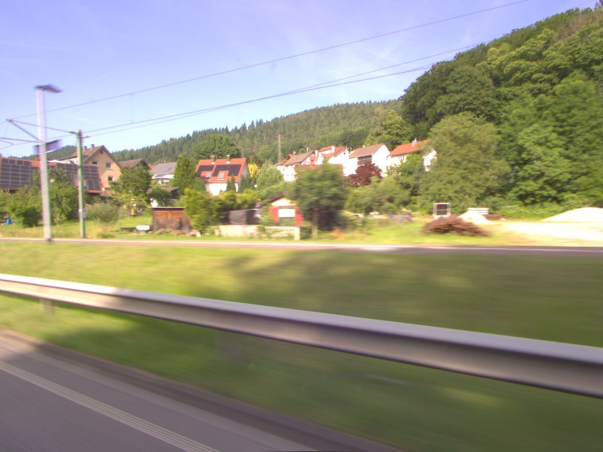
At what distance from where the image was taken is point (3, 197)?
50516 millimetres

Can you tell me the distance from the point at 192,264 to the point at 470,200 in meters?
57.0

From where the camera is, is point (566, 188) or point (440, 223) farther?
point (566, 188)

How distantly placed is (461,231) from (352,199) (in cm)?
1603

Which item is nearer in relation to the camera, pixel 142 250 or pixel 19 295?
pixel 19 295

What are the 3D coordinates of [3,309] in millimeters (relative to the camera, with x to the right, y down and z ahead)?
(-5065, 1372, 6337)

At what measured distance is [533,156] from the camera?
56067mm

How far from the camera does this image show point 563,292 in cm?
460

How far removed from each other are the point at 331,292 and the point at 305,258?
139 centimetres

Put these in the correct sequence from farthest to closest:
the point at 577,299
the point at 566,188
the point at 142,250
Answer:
the point at 566,188
the point at 142,250
the point at 577,299

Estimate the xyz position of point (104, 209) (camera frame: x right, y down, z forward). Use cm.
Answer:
(-1957, -160, 3713)

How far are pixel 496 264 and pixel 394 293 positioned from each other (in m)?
1.60

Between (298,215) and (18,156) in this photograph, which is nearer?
(298,215)

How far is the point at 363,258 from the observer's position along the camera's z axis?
21.2 ft

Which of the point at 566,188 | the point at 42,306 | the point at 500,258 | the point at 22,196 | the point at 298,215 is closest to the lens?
the point at 500,258

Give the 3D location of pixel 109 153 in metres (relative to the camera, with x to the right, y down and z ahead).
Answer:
(-39.12, -14.28, 76.36)

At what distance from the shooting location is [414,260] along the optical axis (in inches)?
238

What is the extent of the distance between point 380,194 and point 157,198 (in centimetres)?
4018

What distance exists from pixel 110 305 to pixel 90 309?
1.47m

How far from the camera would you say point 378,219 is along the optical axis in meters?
32.4

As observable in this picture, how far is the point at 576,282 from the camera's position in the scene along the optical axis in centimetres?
471

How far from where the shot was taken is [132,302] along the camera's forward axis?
4733 mm

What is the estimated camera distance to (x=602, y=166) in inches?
1996
